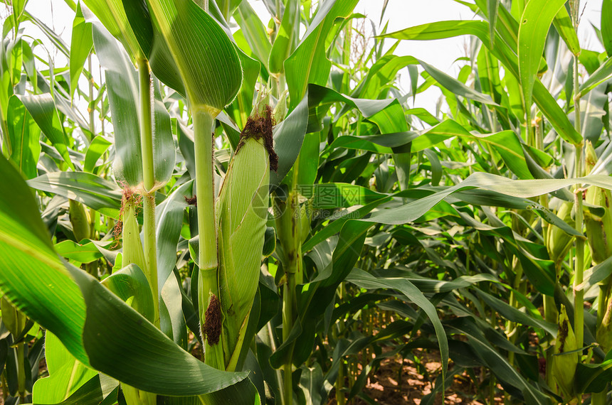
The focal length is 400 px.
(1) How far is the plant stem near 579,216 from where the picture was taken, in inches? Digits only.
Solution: 30.5
